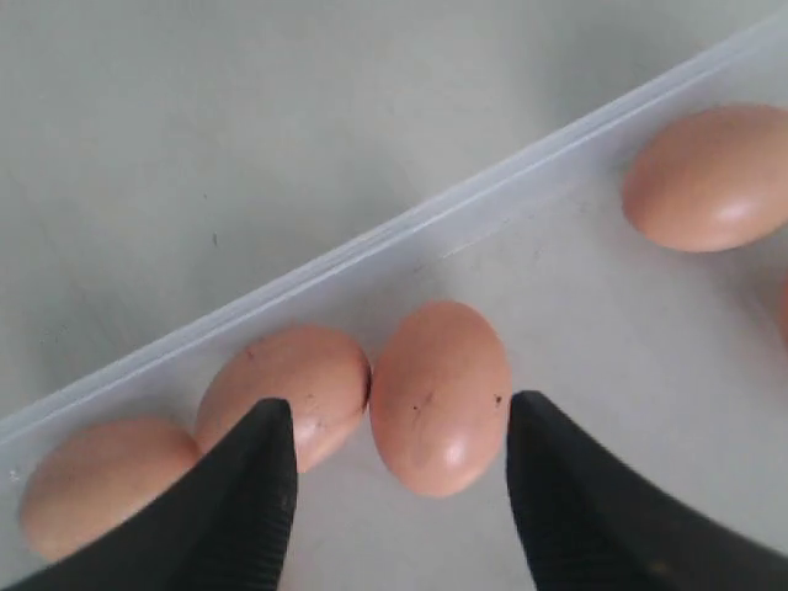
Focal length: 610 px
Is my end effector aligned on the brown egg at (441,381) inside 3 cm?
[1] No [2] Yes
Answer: 2
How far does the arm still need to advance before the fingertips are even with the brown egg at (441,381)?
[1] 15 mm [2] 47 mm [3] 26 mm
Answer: 2
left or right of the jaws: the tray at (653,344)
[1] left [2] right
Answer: 2
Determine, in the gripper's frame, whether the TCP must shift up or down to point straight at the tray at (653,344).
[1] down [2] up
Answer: 1
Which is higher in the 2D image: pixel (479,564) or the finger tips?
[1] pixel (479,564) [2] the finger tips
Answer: 2
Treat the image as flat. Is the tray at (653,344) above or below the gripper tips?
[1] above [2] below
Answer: 1
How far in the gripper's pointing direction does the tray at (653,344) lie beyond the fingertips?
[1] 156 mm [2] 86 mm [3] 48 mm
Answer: 2
